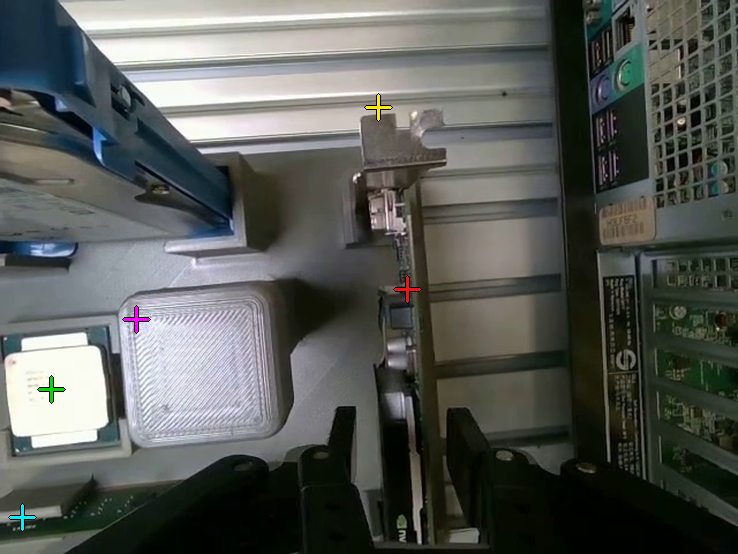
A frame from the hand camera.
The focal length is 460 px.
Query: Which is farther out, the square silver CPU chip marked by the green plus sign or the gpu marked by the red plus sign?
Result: Seen from the camera, of the square silver CPU chip marked by the green plus sign and the gpu marked by the red plus sign the further one is the square silver CPU chip.
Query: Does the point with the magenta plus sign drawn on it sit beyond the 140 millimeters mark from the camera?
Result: No.
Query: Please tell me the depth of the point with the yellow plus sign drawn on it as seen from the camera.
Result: The range from the camera to the point with the yellow plus sign drawn on it is 227 millimeters.
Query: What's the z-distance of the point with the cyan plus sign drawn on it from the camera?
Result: The point with the cyan plus sign drawn on it appears at a camera distance of 189 millimeters.
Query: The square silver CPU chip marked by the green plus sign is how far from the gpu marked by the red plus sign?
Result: Straight-line distance, the gpu marked by the red plus sign to the square silver CPU chip marked by the green plus sign: 165 millimeters.
